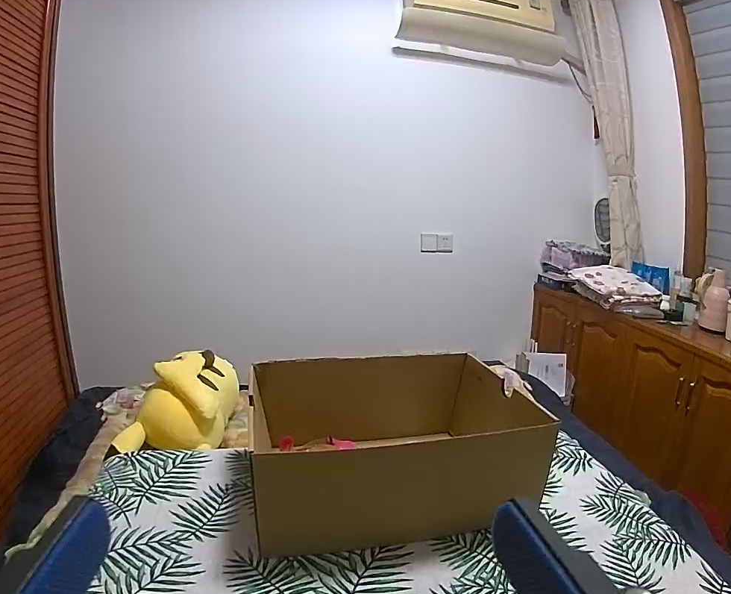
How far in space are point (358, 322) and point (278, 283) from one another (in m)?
0.449

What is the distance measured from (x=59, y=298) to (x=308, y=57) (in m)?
1.627

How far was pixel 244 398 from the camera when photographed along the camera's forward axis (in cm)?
141.9

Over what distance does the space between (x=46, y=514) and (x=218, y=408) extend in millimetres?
544

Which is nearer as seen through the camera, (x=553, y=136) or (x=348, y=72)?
(x=348, y=72)

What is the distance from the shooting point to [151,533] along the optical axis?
39.4 cm

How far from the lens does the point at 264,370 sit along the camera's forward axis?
0.581m

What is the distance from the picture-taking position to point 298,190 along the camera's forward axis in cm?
215.0

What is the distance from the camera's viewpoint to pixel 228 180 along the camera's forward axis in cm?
207.2

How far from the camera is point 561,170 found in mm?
2386

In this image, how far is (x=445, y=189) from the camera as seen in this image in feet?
7.514

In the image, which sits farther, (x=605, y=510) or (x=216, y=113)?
(x=216, y=113)

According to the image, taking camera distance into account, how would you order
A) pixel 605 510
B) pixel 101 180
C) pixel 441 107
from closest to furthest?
pixel 605 510 → pixel 101 180 → pixel 441 107

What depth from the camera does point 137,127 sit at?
1.934 metres

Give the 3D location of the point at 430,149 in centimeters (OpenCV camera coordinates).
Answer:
(33.9, -75.2, 223.6)

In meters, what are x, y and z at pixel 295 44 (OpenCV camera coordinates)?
(-0.300, -1.269, 2.011)

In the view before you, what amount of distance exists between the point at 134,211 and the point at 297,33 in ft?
3.944

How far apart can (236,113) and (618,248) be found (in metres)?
1.964

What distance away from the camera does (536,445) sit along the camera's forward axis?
42.2cm

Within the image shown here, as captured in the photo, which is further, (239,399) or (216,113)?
(216,113)

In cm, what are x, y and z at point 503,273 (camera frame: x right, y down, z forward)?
(75.5, -14.3, 243.5)

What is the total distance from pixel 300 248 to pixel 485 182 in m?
1.028

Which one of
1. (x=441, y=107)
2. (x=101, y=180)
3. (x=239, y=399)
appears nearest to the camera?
(x=239, y=399)
